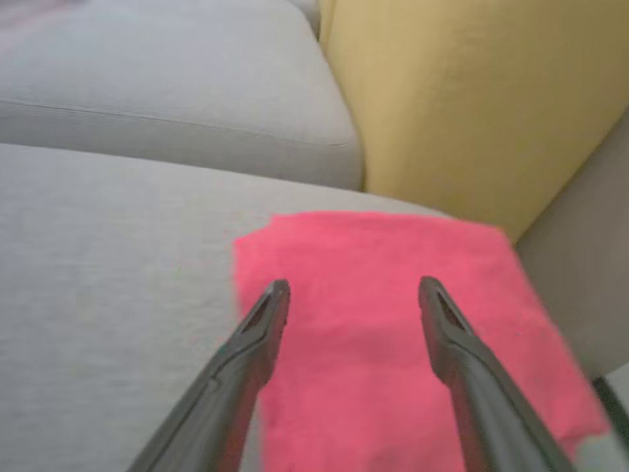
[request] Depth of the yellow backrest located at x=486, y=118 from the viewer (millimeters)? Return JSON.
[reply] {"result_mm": 410}
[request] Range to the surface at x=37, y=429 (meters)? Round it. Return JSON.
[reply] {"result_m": 0.14}
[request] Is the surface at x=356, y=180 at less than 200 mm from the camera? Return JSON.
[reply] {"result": false}
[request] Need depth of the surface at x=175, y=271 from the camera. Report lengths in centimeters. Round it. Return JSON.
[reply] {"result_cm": 21}
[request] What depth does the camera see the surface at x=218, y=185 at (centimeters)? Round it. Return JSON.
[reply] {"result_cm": 29}
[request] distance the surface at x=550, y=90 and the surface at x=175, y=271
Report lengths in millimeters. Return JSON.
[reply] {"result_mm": 466}
